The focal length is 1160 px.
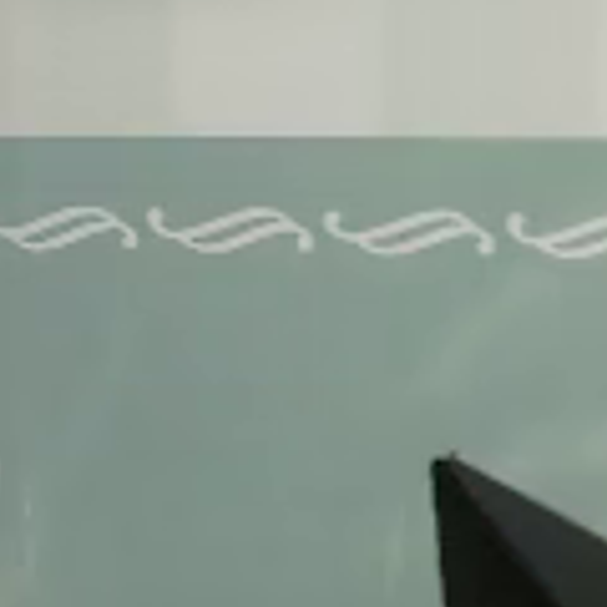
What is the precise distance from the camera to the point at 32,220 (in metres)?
0.247

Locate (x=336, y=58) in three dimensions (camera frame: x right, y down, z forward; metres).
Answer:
(0.007, -0.050, 0.235)

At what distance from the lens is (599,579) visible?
15.0cm

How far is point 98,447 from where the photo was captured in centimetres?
26.3

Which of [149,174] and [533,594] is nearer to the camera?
[533,594]

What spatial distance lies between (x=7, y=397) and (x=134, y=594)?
0.185ft

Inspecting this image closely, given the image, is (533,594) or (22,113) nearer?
(533,594)

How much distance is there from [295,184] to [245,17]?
3.6cm

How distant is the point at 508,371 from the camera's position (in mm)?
255

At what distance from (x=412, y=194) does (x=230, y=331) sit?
4.9cm

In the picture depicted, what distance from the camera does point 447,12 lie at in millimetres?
231

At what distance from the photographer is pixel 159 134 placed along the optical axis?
24.0 centimetres

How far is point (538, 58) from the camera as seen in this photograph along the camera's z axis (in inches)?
9.21

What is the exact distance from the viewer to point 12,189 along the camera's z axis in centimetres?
24.4

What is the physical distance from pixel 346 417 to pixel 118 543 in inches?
2.44

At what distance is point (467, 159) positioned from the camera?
24.1cm

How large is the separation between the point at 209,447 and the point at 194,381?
16 millimetres

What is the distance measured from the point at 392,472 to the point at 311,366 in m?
0.031

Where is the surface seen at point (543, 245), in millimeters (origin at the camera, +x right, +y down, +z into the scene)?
(50, -12, 246)

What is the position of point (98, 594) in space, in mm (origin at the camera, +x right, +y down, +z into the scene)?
(-49, 69, 274)
